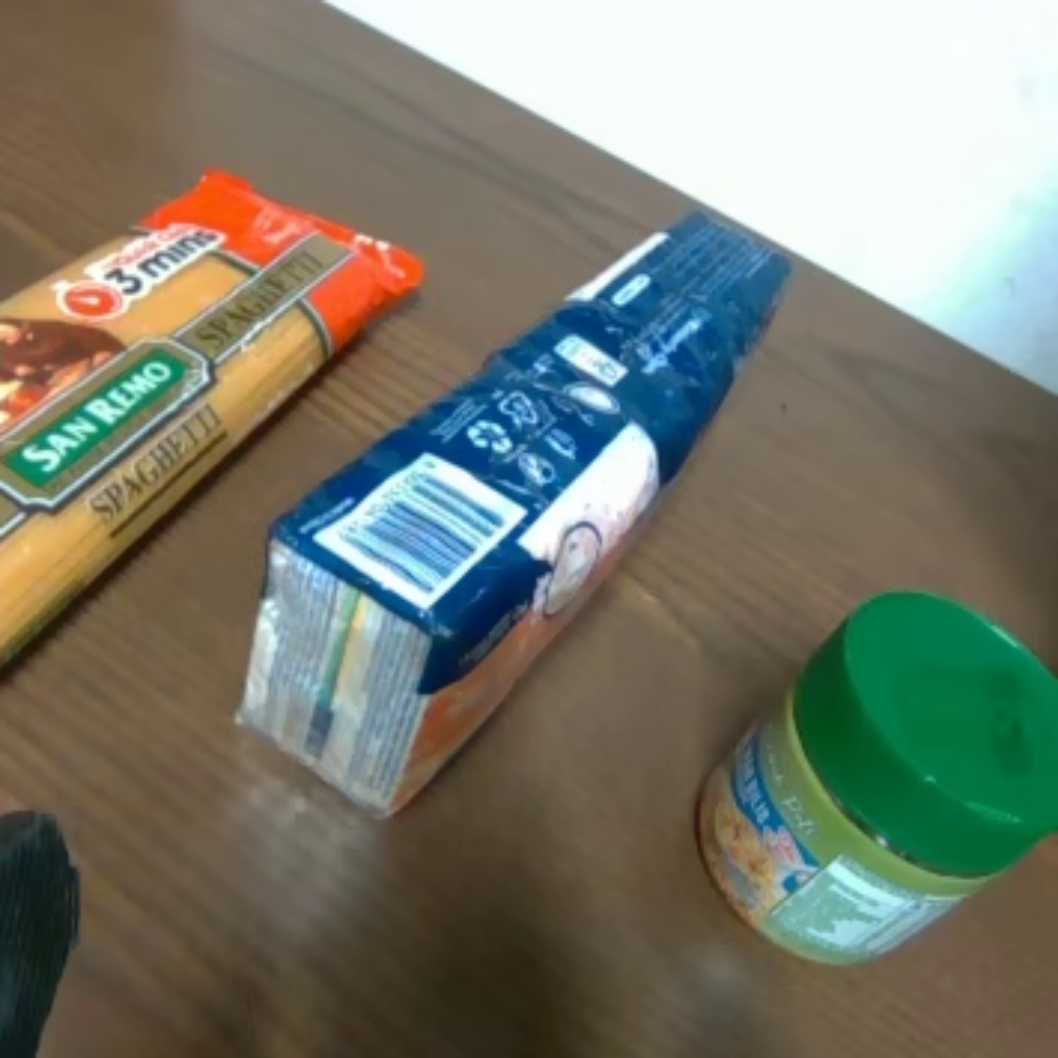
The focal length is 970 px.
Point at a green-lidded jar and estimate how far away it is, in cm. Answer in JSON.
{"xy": [886, 791], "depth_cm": 21.5}
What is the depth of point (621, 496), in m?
0.270
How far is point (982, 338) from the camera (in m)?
0.572
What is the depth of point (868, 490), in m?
0.435
